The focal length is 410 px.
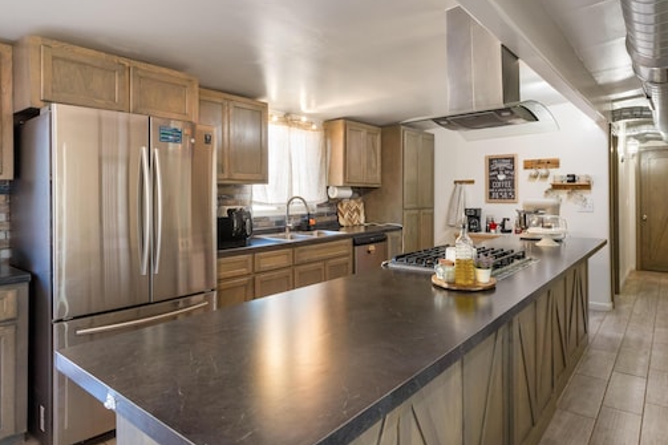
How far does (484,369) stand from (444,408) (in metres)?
0.34

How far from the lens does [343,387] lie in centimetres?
95

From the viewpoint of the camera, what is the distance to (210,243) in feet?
9.65

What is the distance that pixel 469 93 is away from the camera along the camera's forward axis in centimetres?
220

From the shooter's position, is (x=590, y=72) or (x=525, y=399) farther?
(x=590, y=72)

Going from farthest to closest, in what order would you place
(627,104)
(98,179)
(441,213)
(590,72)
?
(441,213)
(627,104)
(590,72)
(98,179)

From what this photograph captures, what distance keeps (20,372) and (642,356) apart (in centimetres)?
429

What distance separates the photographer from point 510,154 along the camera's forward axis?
499 cm

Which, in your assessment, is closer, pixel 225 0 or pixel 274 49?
pixel 225 0

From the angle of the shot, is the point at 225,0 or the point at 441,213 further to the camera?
the point at 441,213

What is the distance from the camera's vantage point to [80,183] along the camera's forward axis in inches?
91.3

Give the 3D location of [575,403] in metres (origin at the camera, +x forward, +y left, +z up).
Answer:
(2.61, -1.53, -1.14)

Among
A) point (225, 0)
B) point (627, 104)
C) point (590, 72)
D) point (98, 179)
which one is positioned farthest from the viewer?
point (627, 104)

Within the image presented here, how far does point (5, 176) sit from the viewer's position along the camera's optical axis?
2486 millimetres

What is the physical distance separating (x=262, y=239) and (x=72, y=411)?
196 cm

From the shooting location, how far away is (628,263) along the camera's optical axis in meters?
6.25

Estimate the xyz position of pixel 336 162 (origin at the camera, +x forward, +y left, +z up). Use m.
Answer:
(4.96, -0.04, 0.73)

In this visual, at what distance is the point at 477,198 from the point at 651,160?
365 cm

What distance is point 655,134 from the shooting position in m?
5.43

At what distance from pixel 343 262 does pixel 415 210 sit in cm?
163

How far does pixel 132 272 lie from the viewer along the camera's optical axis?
2.53m

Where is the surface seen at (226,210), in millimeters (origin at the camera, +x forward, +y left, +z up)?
(3998, 1024, 122)

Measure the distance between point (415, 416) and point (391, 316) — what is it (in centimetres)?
36
